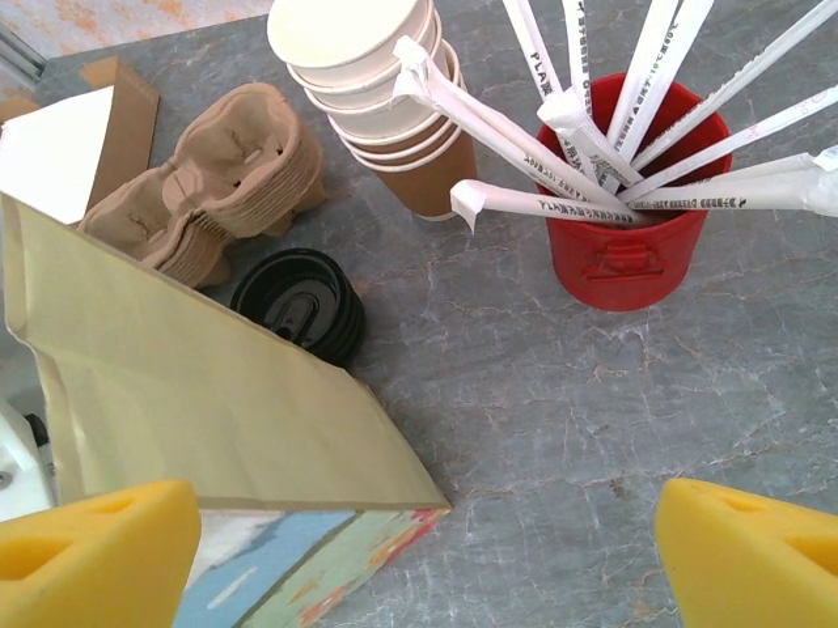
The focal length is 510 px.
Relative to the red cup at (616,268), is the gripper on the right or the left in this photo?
left

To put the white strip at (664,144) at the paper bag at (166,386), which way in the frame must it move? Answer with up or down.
down

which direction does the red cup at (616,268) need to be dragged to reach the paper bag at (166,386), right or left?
left

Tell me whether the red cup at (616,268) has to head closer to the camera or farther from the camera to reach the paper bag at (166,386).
closer

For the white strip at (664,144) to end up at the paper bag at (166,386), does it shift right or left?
left

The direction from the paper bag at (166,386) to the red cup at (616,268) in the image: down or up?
up

